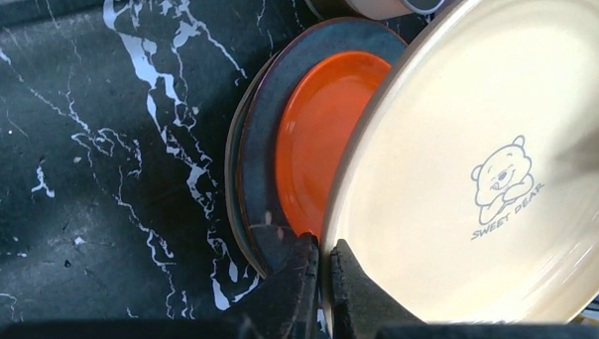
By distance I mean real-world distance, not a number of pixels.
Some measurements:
The segment joining the spot at (540, 219) and the spot at (359, 277) has a length of 15.4 centimetres.
The spot at (415, 53) appears at a camera distance of 11.4 centimetres.
The spot at (540, 219) is at a depth of 20.9 centimetres.
Seen from the camera, the spot at (508, 166) lies at a depth of 18.4 centimetres.
The picture puts the spot at (359, 277) at a depth of 10.2 centimetres.
The straight-line distance between the spot at (508, 166) and the spot at (415, 53) is 9.8 centimetres.
The camera is separated from the spot at (175, 220) by 26.6 centimetres.
